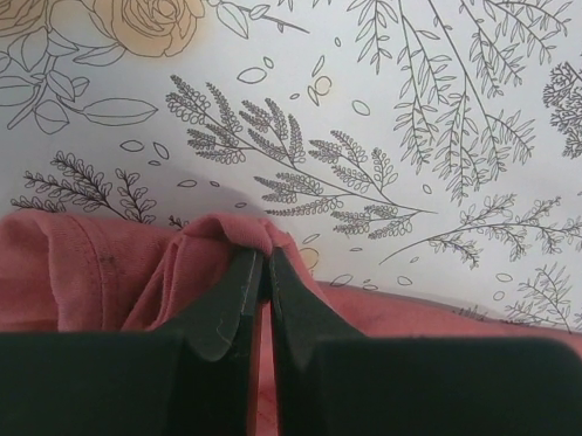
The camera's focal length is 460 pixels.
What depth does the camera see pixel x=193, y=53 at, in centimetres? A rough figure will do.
13
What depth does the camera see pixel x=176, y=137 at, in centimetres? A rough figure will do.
14
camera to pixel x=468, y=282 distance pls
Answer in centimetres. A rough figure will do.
22
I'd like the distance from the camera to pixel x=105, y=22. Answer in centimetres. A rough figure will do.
12
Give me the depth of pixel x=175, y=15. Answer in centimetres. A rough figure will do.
12
